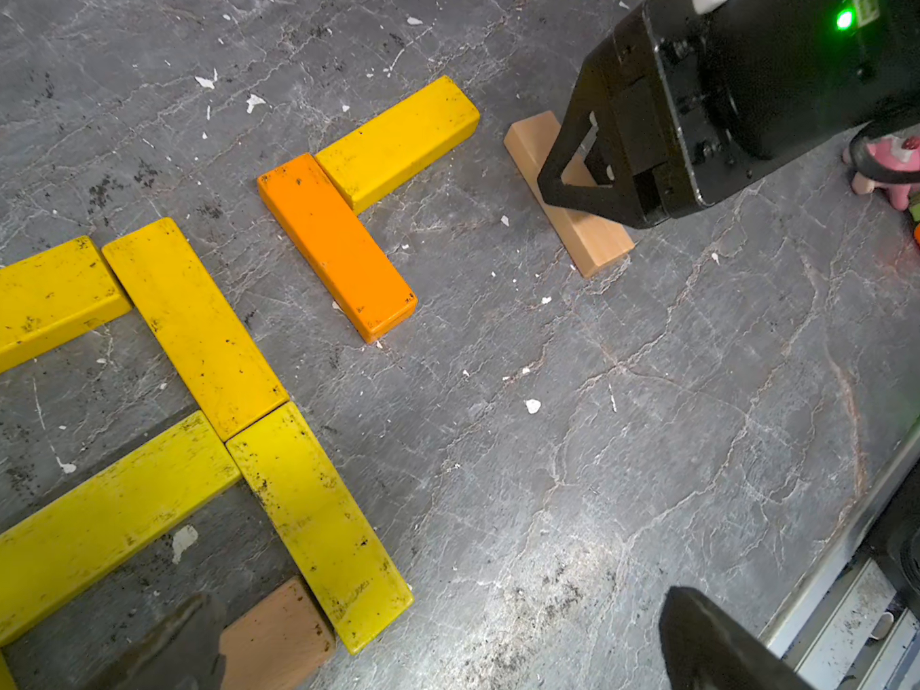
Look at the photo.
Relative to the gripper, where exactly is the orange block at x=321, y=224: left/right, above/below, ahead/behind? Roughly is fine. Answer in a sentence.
The arm brings its fingertips to the orange block at x=321, y=224 by translating the gripper 6 cm left, 5 cm up and 15 cm forward.
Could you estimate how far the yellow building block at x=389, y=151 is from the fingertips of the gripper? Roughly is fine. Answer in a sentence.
The straight-line distance between the gripper tips and the yellow building block at x=389, y=151 is 20 cm.
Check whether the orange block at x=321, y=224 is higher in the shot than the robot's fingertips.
Yes.
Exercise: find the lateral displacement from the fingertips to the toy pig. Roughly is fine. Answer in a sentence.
The side-to-side move that centers the gripper on the toy pig is 33 cm right.
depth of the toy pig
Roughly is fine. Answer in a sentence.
Measured from the camera, the toy pig is 31 cm away.
